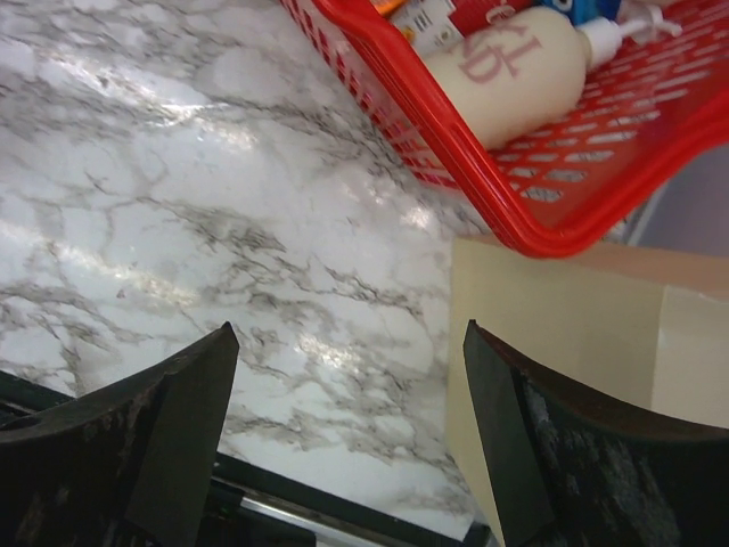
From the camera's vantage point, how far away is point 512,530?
4.02 inches

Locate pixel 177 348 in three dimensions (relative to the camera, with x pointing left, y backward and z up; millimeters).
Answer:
(178, -417, -68)

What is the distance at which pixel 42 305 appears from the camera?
1.309ft

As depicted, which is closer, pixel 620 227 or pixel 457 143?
pixel 457 143

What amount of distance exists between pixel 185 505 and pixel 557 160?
0.25 m

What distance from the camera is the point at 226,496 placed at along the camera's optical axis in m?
0.44

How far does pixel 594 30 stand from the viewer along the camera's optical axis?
1.005 feet

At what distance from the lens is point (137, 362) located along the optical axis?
0.41 m

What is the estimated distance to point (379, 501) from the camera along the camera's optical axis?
0.46 m

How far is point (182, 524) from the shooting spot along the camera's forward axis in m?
0.10

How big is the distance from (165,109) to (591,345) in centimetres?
37.7

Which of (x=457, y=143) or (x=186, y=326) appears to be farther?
(x=186, y=326)

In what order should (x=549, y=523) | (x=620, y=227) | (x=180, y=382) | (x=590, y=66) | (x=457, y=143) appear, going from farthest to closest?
(x=620, y=227) > (x=590, y=66) > (x=457, y=143) > (x=180, y=382) > (x=549, y=523)

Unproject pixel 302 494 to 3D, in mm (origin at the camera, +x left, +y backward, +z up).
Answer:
(66, -452, -222)

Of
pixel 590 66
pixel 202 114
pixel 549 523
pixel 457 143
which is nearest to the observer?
pixel 549 523

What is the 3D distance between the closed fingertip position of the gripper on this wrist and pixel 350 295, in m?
0.28

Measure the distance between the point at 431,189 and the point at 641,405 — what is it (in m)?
0.28

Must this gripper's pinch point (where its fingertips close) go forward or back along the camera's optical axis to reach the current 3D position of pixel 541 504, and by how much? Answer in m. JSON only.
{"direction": "back", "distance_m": 0.066}

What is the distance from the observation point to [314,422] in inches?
17.36

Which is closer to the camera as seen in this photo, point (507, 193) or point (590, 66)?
point (507, 193)

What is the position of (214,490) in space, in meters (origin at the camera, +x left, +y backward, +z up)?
(0.152, -0.441, -0.213)

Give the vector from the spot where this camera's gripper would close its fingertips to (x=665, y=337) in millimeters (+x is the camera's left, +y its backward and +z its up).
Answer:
(-116, -14, -3)

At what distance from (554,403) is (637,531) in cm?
2.5

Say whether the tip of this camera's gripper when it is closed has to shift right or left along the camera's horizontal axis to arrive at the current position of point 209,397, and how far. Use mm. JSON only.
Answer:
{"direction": "left", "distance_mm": 37}

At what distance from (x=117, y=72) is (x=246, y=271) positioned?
0.661ft

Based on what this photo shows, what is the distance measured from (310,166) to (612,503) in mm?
378

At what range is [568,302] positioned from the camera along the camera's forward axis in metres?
0.23
